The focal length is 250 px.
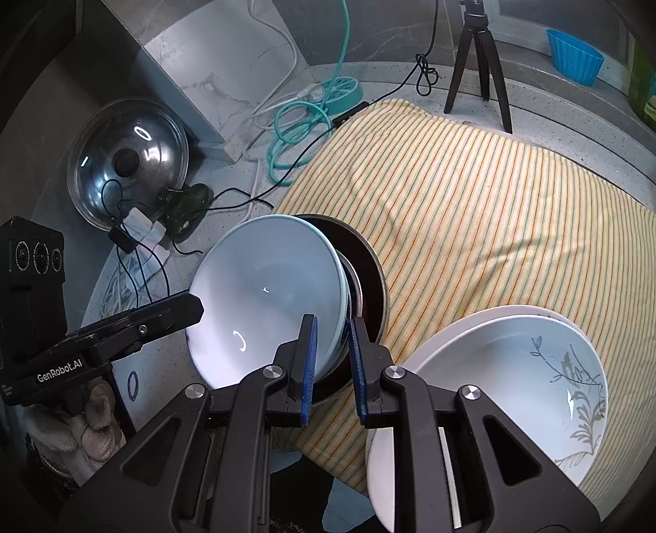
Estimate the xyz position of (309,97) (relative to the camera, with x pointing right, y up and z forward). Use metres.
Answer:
(-0.035, 0.290, 0.386)

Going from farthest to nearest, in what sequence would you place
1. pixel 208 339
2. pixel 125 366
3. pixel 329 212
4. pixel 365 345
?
pixel 125 366
pixel 329 212
pixel 208 339
pixel 365 345

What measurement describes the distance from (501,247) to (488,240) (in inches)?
0.57

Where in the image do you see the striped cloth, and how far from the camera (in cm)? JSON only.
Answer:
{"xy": [484, 213], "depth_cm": 20.5}

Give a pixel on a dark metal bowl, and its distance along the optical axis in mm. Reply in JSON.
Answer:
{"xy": [369, 271], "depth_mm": 146}

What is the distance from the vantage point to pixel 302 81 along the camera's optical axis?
481 mm

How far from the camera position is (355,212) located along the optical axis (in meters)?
0.260

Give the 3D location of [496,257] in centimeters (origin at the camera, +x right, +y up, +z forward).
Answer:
(14.5, 0.2, 18.5)

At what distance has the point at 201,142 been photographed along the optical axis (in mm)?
487

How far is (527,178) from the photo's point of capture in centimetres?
20.0

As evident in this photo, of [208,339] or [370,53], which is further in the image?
[370,53]

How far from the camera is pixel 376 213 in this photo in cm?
25.0

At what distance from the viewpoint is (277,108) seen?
1.549 feet

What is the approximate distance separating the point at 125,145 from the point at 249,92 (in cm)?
28.4

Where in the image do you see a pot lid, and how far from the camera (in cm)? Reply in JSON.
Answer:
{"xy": [127, 164], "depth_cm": 36.0}

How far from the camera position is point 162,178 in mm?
451

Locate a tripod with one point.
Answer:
[483,62]

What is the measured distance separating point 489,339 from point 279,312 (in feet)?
0.451

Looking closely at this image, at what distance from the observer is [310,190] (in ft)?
0.973

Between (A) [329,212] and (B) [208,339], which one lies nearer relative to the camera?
(B) [208,339]

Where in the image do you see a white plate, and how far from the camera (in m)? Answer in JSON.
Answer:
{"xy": [382, 471], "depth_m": 0.109}

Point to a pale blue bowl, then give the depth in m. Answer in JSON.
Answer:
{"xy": [271, 295], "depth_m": 0.165}

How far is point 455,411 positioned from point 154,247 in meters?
0.507
